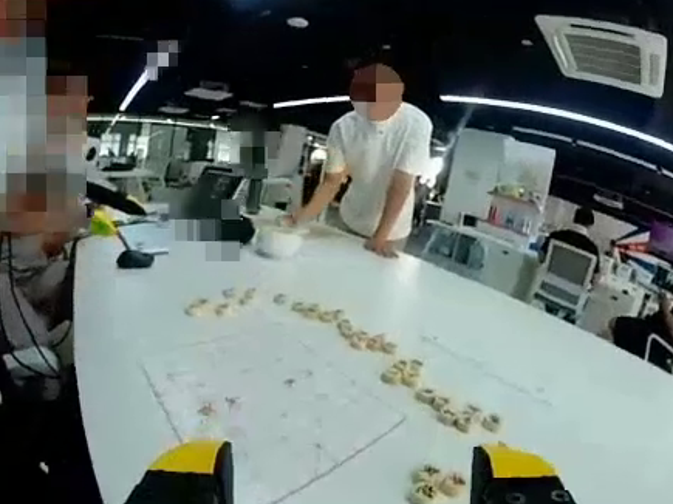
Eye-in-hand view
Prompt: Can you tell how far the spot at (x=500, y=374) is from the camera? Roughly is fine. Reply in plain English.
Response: 0.5m, roughly.

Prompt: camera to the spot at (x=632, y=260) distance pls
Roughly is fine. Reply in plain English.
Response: Its depth is about 3.8m.

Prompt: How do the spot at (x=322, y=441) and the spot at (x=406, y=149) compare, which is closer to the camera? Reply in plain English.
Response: The spot at (x=322, y=441) is closer to the camera.

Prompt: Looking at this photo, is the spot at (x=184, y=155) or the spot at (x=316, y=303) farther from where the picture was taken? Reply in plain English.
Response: The spot at (x=184, y=155) is further.

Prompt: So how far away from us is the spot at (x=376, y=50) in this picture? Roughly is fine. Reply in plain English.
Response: 3.3m or so.

